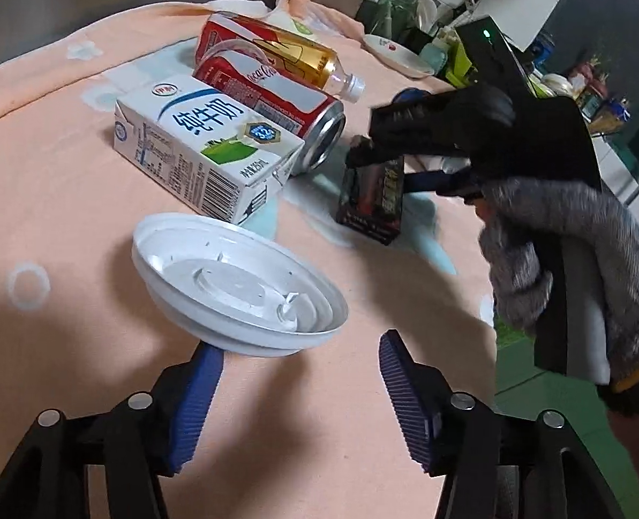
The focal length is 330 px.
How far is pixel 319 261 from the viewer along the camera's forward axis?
0.205 metres

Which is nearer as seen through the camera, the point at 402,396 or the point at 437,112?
the point at 402,396

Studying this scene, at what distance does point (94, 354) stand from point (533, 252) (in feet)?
0.682

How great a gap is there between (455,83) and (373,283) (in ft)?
2.099

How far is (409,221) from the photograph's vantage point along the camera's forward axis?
0.274 m

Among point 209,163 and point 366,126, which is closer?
point 209,163

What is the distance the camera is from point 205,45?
0.269 m

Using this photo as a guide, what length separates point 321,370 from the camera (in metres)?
0.160

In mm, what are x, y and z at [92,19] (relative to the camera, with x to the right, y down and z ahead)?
(-257, -278, 237)

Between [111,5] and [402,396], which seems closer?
[402,396]

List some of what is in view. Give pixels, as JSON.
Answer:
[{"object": "white lid", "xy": [239, 291]}]

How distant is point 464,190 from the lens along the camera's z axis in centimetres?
24.4

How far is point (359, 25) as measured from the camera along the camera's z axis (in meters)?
0.645

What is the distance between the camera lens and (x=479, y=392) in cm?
19.4

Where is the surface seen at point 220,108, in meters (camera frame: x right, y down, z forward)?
(-0.061, -0.095, 0.186)

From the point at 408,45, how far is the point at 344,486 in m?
0.943

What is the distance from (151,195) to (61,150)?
0.271 ft

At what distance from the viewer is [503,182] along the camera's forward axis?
14.5cm
